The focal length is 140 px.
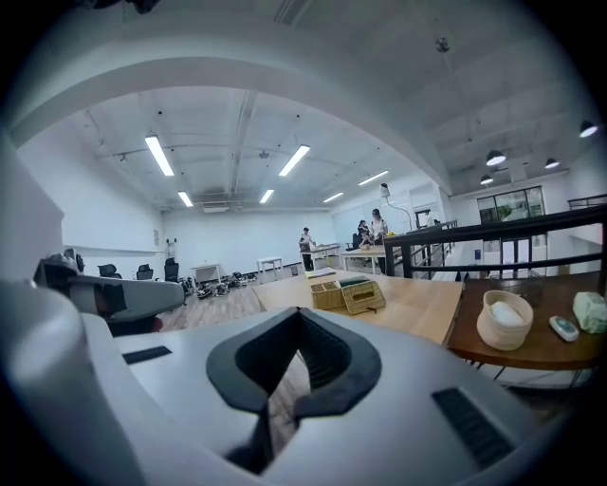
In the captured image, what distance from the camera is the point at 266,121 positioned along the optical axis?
248.5 cm

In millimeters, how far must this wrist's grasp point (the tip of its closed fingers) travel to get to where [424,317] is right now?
563

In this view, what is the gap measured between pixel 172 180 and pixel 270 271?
4617mm

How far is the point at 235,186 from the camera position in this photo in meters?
4.66

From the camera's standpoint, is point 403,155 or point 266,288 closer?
point 266,288

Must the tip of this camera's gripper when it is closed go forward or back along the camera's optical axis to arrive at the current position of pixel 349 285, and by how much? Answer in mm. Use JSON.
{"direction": "forward", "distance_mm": 559}

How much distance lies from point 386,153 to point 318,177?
2.71 m

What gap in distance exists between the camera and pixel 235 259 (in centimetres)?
541.3

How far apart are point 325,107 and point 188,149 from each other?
10.435 feet

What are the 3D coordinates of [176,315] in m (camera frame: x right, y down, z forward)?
(-2.476, 1.539, 2.118)

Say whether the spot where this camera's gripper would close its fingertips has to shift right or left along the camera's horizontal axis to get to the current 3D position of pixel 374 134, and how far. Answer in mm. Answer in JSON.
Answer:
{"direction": "right", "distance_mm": 845}

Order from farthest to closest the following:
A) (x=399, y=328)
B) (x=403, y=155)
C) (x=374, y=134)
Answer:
(x=403, y=155) > (x=374, y=134) > (x=399, y=328)

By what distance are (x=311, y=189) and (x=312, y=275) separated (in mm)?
5995

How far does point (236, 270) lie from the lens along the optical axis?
5.37 metres

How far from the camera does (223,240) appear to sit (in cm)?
533.4

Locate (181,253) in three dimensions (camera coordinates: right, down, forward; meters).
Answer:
(-4.615, 0.589, 4.594)

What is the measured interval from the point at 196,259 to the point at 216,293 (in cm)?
236.5

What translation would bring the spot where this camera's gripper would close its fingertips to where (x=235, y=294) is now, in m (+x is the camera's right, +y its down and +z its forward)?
(-1.683, 1.403, 3.288)

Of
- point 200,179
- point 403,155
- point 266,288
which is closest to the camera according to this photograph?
point 266,288

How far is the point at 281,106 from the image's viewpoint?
2.18 metres

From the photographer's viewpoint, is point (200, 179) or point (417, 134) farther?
point (200, 179)

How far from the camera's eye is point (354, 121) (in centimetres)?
111.6

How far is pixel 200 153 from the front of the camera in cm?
264.9

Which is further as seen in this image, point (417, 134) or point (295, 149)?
point (295, 149)

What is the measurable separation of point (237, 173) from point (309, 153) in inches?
88.72

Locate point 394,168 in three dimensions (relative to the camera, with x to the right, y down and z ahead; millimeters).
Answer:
(3533, -2661, 4535)

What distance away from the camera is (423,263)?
1.49 m
